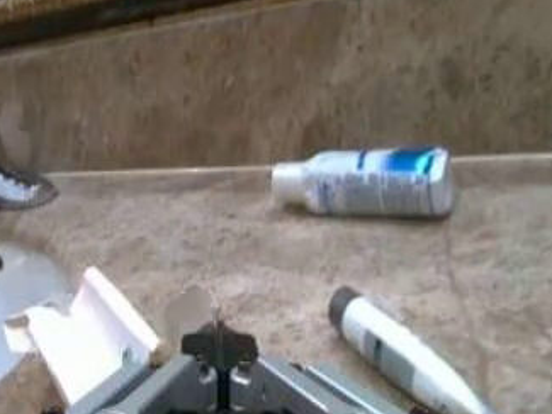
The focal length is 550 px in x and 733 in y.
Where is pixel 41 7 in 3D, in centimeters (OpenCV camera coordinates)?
(-27.3, -17.5, 60.2)

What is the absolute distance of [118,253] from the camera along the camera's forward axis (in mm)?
477

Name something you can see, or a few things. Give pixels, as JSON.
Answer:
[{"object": "white paper", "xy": [85, 333]}]

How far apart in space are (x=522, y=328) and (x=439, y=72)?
0.223m

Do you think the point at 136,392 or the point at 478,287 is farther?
the point at 478,287

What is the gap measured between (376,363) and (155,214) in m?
0.284

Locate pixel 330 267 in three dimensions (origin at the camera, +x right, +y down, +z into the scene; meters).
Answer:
(0.037, 0.032, 0.405)

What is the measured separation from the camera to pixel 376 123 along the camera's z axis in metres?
0.532

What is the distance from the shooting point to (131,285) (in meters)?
0.425

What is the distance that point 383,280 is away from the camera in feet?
1.256

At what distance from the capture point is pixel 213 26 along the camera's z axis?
1.822 feet

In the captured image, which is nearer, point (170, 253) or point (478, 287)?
point (478, 287)

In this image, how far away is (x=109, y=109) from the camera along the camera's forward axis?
0.624m

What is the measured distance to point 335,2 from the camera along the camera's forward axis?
512mm

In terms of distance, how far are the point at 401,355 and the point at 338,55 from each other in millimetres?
287

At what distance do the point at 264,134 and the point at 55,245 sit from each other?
22.6 centimetres

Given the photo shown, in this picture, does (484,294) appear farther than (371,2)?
No

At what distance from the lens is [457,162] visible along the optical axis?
20.26 inches
